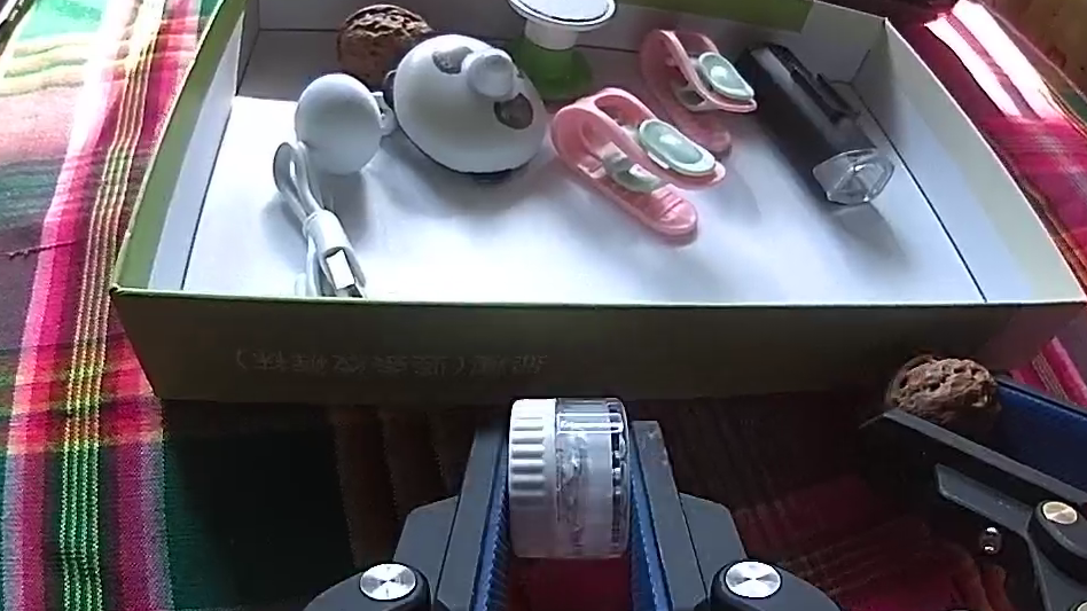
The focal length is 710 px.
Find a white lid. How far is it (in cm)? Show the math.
Position in the image: (569, 472)
Edges: (507, 479), (631, 479)
Apparent size = 631 - 507 = 124 px
True size: about 1.9 cm
Distance from the camera = focal length * true size / apparent size = 710 * 1.9 / 124 = 10.9 cm
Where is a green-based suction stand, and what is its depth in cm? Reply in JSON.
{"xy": [557, 25], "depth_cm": 19.8}
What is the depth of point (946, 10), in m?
0.339
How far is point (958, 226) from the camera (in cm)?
22.1
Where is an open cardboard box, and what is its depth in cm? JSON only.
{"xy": [567, 352], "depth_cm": 13.4}
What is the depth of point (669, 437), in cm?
15.3
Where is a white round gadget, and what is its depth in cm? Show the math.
Position in the image: (469, 106)
Edges: (417, 148), (516, 68)
Apparent size = sqrt((516 - 417)^2 + (148 - 68)^2) = 127 px
True size: about 3.5 cm
Distance from the camera = focal length * true size / apparent size = 710 * 3.5 / 127 = 19.6 cm
